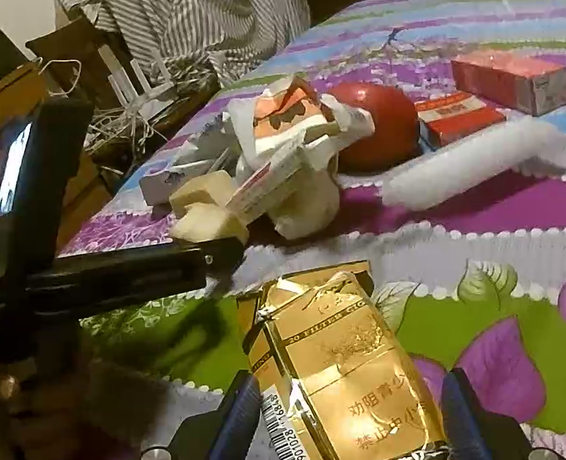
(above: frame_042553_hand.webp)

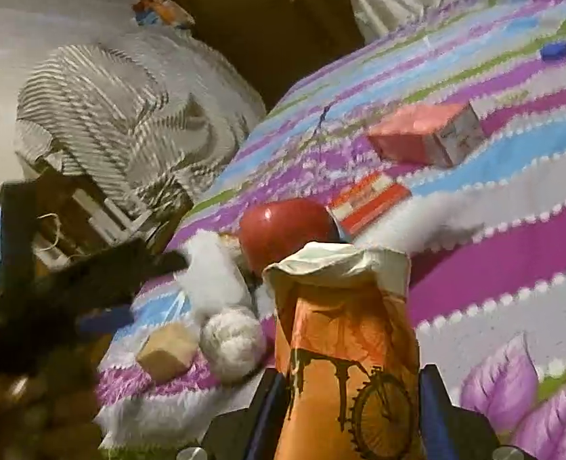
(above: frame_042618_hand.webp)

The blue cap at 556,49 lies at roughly 367 mm from the camera.
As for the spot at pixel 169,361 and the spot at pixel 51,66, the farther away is the spot at pixel 51,66.
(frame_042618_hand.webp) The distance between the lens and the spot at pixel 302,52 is 2529 mm.
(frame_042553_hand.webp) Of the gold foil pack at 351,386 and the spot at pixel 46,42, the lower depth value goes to the gold foil pack at 351,386.
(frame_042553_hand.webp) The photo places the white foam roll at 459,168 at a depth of 214 mm.
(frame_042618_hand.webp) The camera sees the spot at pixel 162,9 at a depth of 2420 mm.
